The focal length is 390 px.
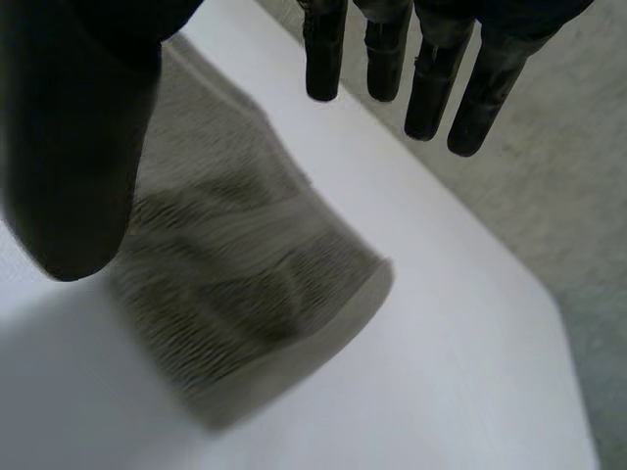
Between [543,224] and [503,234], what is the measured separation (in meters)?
0.059

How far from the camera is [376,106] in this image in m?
0.633

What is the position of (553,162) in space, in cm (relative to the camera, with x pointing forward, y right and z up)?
(56.1, 35.6, 10.2)

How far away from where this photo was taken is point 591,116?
1.716 feet

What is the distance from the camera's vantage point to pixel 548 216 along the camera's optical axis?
59.0 cm

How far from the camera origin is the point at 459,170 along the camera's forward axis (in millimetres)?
619

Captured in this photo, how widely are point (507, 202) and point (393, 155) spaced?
0.200 m

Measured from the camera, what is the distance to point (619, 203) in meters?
0.546

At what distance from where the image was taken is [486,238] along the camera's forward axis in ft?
1.972

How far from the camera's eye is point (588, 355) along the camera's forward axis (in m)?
0.643

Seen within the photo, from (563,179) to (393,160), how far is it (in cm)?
25.2

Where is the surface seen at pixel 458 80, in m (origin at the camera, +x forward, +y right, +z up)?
(0.572, 0.222, 0.225)

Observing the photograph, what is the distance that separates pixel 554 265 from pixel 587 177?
14.7 cm

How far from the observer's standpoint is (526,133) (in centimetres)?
56.2

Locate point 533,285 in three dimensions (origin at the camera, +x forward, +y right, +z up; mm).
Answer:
(601, 350, -84)

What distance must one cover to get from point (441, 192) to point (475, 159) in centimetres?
7.4

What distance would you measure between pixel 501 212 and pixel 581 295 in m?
0.184

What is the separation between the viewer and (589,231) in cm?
57.5
